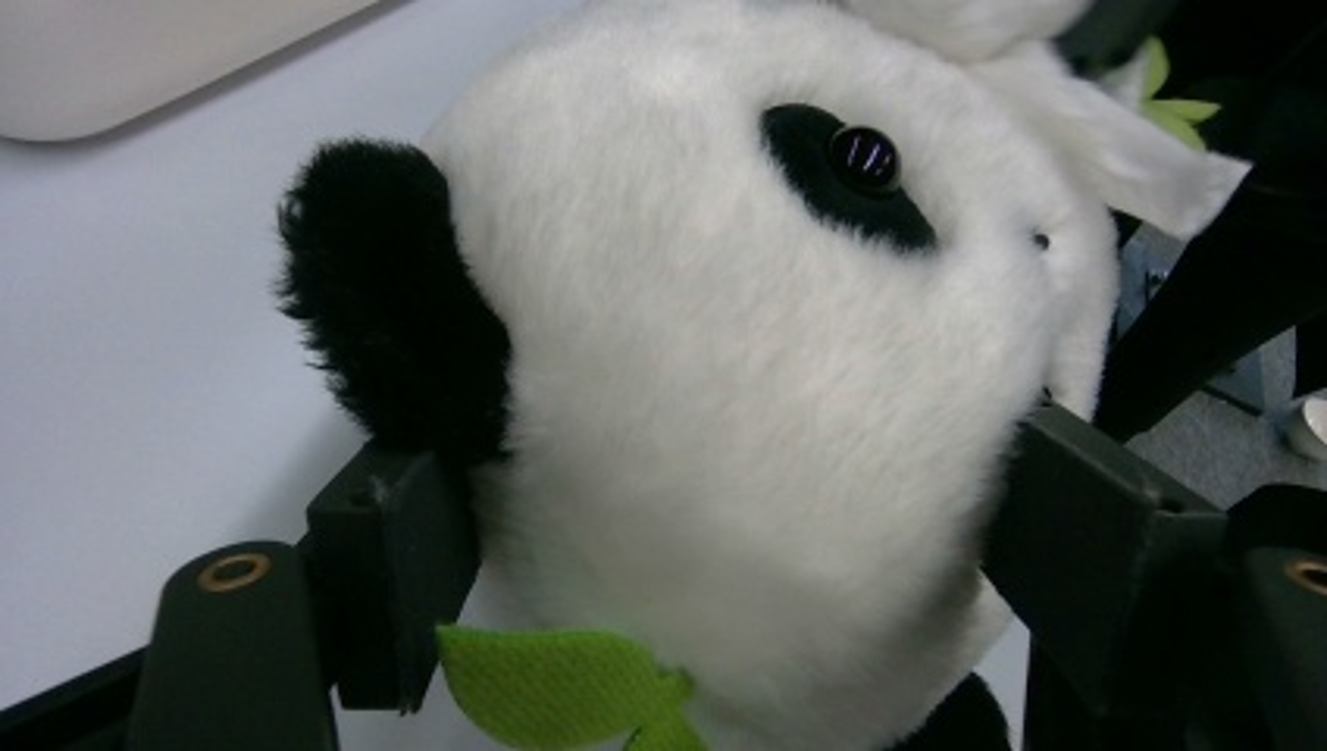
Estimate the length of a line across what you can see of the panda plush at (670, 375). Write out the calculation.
Physical size: about 10.5 cm
Endpoints: (330, 375), (1096, 375)
Size in the image = 1096 - 330 = 766 px
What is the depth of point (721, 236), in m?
0.078
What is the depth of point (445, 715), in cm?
16.7
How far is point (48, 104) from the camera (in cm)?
20.4
